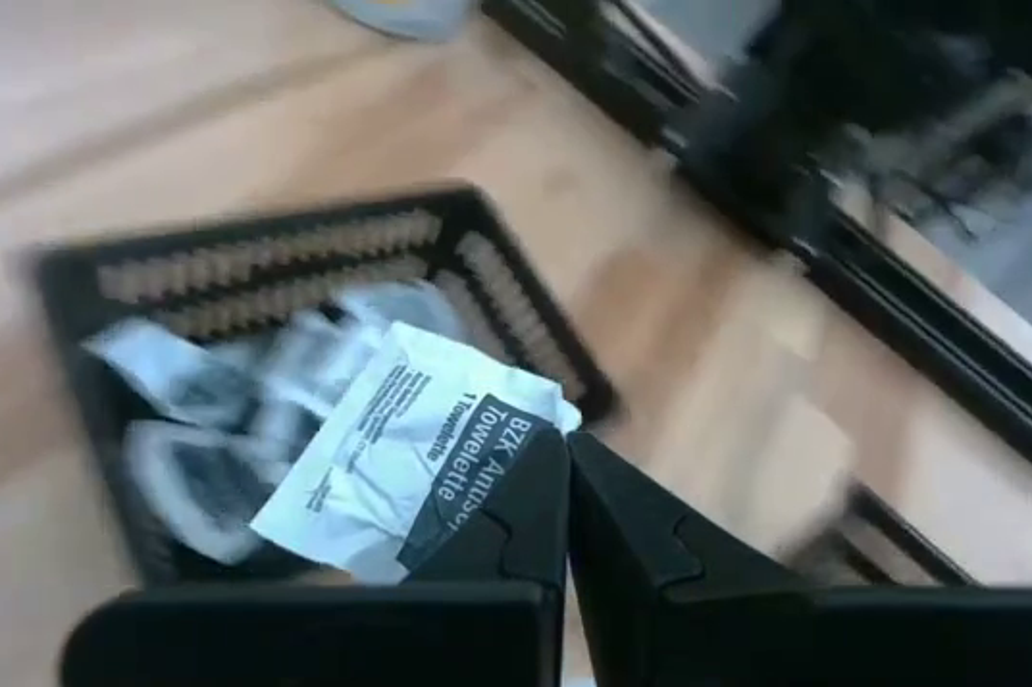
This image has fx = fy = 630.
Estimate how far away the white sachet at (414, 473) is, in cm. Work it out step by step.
Real size ≈ 4.6 cm
Endpoints: (347, 568), (493, 363)
Size in pixels = √((493 − 347)² + (568 − 363)²) = 252 px
Depth = focal length × real size / size in pixels = 630 × 4.6 / 252 = 11.5 cm
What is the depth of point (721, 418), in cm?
31.9
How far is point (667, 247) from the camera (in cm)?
37.9
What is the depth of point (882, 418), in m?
0.38
